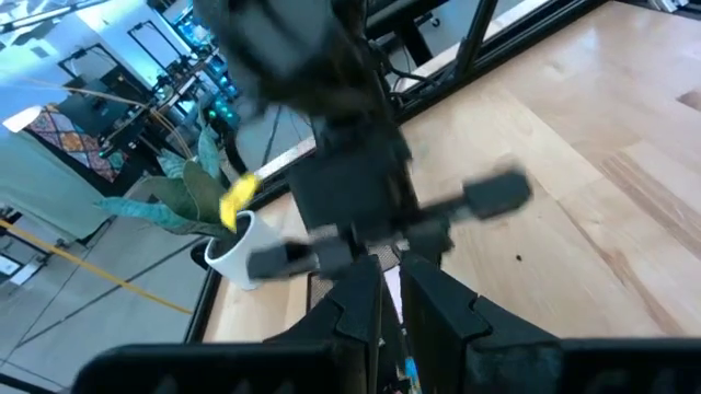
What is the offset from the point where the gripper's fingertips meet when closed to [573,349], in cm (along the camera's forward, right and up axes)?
(-7.5, 1.2, 0.4)

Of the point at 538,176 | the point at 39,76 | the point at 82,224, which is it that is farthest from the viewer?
the point at 82,224

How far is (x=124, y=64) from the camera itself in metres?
4.473

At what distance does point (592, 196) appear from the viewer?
31.8cm

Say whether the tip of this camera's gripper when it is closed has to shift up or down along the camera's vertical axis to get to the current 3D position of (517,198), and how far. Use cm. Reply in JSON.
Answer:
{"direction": "up", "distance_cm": 2.0}

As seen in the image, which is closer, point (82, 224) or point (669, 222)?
point (669, 222)

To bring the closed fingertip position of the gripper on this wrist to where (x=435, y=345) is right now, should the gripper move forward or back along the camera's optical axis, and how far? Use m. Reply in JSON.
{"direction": "back", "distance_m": 0.035}

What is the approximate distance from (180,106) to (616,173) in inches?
200.48

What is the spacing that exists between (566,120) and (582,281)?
0.207 meters

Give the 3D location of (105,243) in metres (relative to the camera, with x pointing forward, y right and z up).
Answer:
(4.974, -3.509, -0.603)

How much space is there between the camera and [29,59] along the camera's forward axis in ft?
13.509

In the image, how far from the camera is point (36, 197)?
466.9 cm

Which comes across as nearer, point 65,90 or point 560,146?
point 560,146

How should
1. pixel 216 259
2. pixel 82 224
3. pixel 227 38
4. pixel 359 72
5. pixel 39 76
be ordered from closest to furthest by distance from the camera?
pixel 227 38 < pixel 359 72 < pixel 216 259 < pixel 39 76 < pixel 82 224

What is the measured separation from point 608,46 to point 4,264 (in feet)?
22.295

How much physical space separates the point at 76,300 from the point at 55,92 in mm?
2490

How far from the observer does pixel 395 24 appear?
1004 mm

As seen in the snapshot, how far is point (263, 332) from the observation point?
45.2 centimetres

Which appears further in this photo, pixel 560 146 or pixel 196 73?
pixel 196 73

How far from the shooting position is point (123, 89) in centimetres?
442.7

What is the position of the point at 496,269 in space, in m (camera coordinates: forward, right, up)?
(0.325, 0.132, -0.063)

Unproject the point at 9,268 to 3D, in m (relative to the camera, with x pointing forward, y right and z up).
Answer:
(4.832, -4.734, -0.932)

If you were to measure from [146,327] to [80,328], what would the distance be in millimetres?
1287

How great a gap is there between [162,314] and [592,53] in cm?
293.6

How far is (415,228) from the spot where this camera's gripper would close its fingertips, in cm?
10.5

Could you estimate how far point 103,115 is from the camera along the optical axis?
4.218 m

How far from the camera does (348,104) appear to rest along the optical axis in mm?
208
